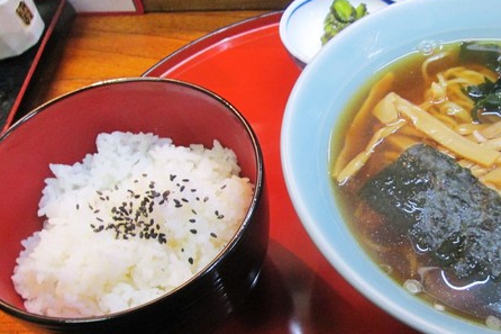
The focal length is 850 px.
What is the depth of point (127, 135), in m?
0.481
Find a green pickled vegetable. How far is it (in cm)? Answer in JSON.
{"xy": [340, 17], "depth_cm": 57.5}
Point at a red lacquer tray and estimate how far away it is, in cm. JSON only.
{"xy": [319, 319], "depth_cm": 45.2}
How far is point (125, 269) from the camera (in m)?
0.426
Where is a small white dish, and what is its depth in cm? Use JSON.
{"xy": [316, 11], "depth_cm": 59.7}
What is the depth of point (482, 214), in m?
0.451
